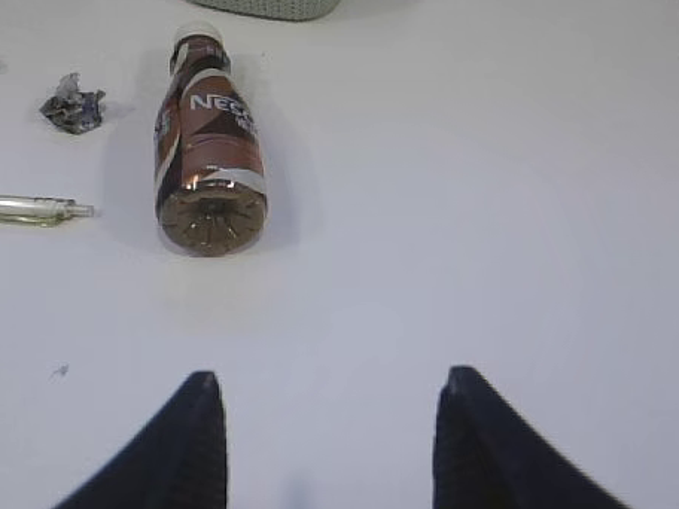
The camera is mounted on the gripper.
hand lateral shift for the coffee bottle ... 55 mm to the left
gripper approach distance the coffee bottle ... 245 mm
